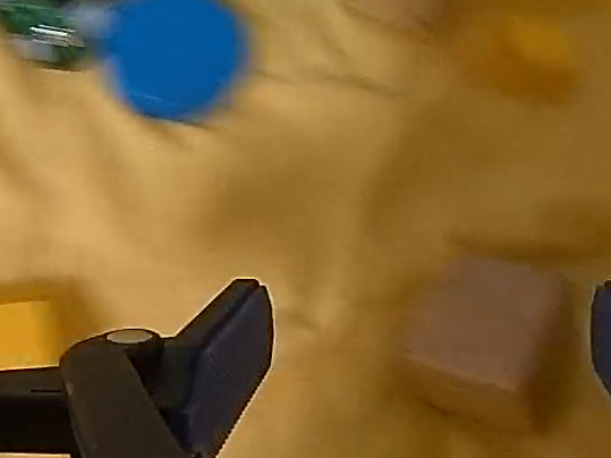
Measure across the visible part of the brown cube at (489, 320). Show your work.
True size ~ 3.8 cm
Opposite edges: (460, 415), (507, 264)
Apparent size = sqrt((507 - 460)**2 + (415 - 264)**2) = 158 px
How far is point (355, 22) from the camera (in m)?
0.25
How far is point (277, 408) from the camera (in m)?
0.18
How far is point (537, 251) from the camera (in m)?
0.22
